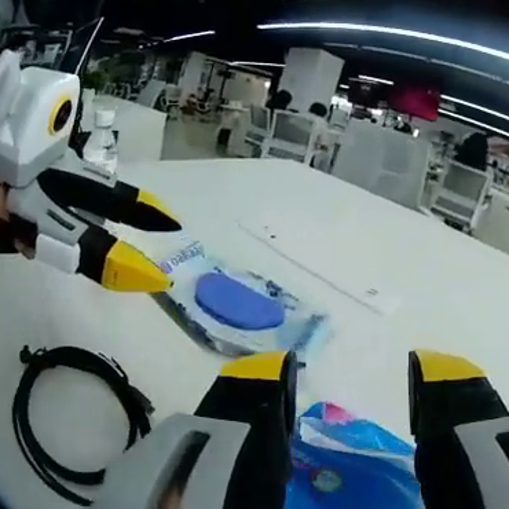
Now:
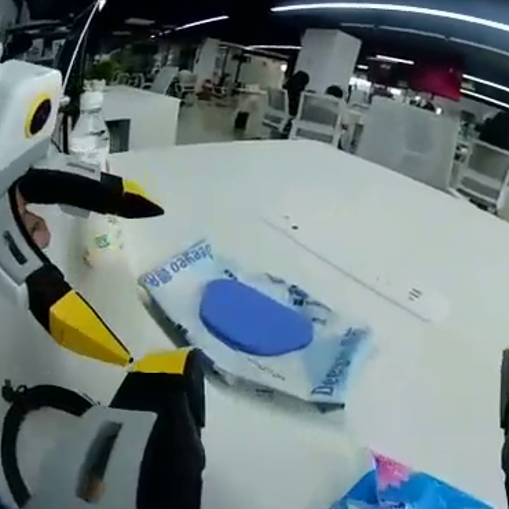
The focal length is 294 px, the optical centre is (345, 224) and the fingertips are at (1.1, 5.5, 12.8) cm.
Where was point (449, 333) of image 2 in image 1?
[401, 324]
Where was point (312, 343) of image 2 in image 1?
[284, 323]
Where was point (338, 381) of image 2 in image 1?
[301, 348]
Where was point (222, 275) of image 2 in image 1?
[212, 270]
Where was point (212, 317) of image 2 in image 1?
[205, 299]
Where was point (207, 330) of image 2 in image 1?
[201, 309]
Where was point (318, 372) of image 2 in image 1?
[287, 342]
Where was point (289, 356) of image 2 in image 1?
[266, 331]
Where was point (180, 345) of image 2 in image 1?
[179, 320]
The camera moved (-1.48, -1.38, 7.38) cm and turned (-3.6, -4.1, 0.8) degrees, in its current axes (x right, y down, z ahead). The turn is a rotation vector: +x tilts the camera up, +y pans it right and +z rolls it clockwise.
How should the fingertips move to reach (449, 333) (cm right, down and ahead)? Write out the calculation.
Same point in image 1: (401, 324)
Lens distortion: too large to triangulate
Depth by eye ≈ 29.5 cm
Right of the camera ≈ 11.5 cm
Down from the camera ≈ 12.1 cm
Offset = (right, down, depth) − fingertips = (11.5, 12.1, 29.5) − (1.1, 5.5, 12.8) = (10.4, 6.6, 16.7) cm
If I closed now, would that point be between the fingertips? no
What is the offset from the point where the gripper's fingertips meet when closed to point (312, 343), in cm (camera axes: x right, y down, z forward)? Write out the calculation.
Same point in image 1: (284, 323)
Lens distortion: small
Without the rotation = (284, 323) rotated by (3.6, 4.1, -0.8) degrees = (308, 302)
Shift in y = 302 − 343 = -41 px
Pixels from centre = 302 − 224 = 78 px
Depth = (focal length × move down − pixels from centre × move ahead) / shift = (294 × (-1.38) − 78 × 7.38) / (-41) = (-405.72 − 575.64) / (-41) = -981.36 / (-41) = 23.9 cm
Right of the camera ≈ -2.8 cm
Down from the camera ≈ 10.3 cm
Offset = (right, down, depth) − fingertips = (-2.8, 10.3, 23.9) − (1.1, 5.5, 12.8) = (-3.9, 4.8, 11.1) cm
If I closed now, would that point be between the fingertips? no
